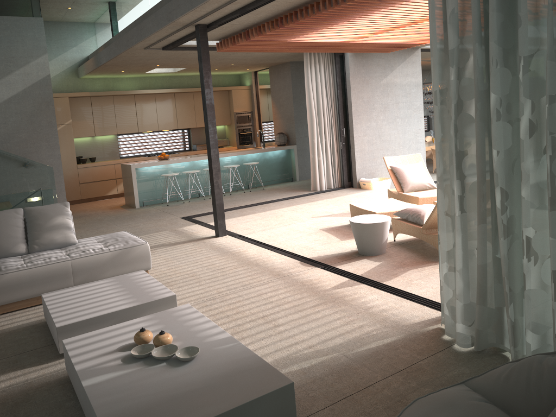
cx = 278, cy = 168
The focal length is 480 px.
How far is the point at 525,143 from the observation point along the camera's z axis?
2664mm

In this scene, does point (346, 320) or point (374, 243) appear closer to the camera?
point (346, 320)

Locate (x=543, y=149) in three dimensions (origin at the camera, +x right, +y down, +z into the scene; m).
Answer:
(1.48, -0.11, 2.68)

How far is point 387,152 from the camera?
35.0 ft

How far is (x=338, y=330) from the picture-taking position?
357cm

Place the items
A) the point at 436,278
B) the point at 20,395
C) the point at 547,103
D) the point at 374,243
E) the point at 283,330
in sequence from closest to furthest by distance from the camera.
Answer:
the point at 547,103, the point at 20,395, the point at 283,330, the point at 436,278, the point at 374,243

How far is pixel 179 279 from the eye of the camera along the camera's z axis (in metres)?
5.04

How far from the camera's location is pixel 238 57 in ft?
33.6

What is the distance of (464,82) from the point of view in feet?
10.1

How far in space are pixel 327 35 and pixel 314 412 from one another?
5.70 metres

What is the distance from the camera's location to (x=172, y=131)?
13.2m

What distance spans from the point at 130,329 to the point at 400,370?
5.91ft

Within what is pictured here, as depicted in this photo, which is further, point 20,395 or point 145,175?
point 145,175

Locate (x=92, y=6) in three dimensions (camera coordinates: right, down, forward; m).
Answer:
(-3.97, -3.46, 10.26)

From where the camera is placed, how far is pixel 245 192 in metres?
10.8

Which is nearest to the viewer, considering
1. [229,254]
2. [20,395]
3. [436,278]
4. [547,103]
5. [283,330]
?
[547,103]

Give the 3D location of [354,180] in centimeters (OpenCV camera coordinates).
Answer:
(164, 26, 1027)

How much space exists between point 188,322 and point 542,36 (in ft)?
9.25

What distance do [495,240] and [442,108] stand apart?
35.3 inches

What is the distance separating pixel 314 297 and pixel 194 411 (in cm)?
210

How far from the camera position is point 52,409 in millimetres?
2845

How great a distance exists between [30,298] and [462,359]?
384 centimetres

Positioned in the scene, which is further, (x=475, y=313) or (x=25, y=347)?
(x=25, y=347)
